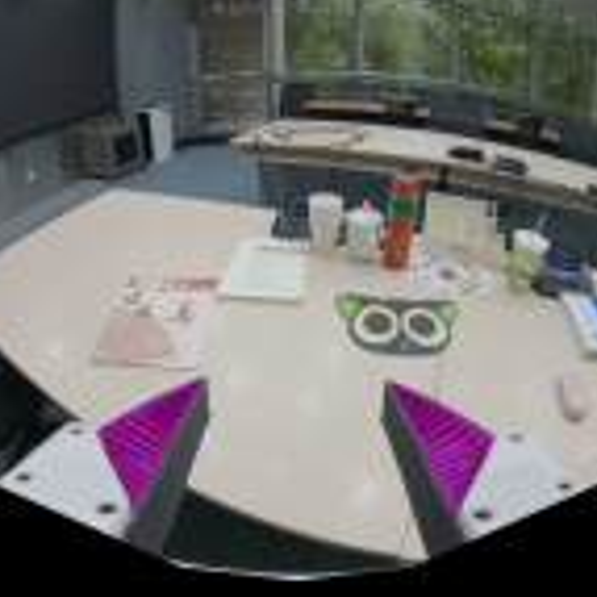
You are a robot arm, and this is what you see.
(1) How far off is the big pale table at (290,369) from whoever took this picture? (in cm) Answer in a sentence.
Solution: I'd say 59.8 cm.
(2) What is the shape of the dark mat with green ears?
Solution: It is shaped like the head of a cat.
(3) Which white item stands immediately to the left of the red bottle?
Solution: A lidded white pot
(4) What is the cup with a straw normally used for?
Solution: It is normally used for holding a beverage to drink.
